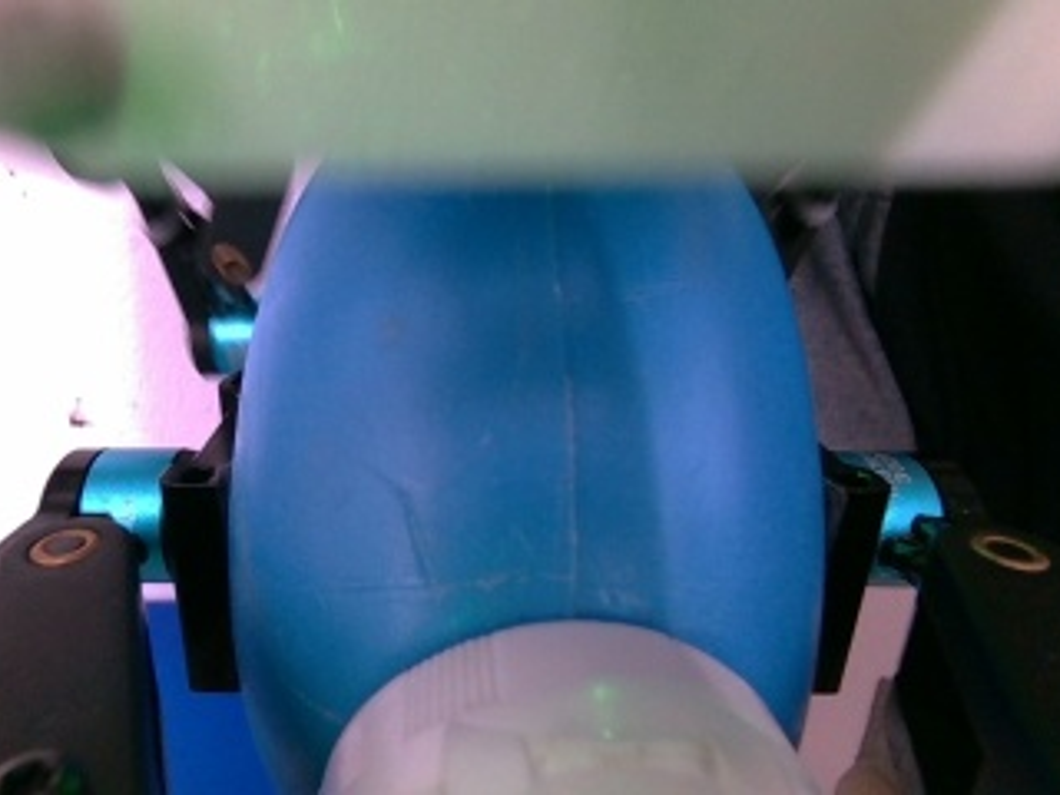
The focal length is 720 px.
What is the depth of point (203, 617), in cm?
8.5
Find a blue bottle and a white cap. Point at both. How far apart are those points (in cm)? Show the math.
Blue bottle: pixel (528, 438), depth ≈ 6.5 cm
White cap: pixel (591, 707), depth ≈ 5.3 cm
Gap in the image plane ≈ 2.0 cm
Depth gap = 6.5 − 5.3 = 1.2 cm
Distance = √(gap in the image plane² + depth gap²) = √(2.0² + 1.2²) = 2.3 cm
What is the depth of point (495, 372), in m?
0.067
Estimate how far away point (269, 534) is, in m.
0.069
